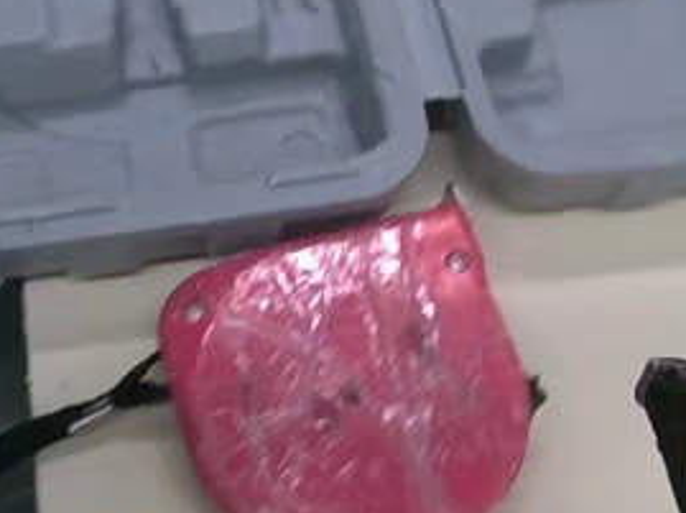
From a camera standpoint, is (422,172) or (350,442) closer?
(350,442)

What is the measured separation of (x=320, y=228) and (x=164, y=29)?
0.05m

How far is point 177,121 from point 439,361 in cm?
6.9

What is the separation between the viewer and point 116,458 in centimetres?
16.8

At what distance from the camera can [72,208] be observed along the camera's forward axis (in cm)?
16.4

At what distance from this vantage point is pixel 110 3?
7.46 inches

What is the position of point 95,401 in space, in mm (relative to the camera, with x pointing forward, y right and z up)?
(169, -43, -26)

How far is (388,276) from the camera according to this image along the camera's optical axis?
0.17 m

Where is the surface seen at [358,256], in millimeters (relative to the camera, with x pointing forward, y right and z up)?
(170, 2, 0)

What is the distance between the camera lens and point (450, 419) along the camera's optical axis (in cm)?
16.0

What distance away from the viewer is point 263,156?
187 mm

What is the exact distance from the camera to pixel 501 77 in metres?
0.20

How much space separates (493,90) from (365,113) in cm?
2.7

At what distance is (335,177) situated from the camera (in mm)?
172

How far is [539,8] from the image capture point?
207mm

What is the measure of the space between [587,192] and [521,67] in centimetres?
3.0

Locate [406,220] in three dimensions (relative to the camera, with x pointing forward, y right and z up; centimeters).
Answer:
(17.4, 1.0, 0.6)

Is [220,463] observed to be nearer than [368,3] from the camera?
Yes

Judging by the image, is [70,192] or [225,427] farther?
[70,192]
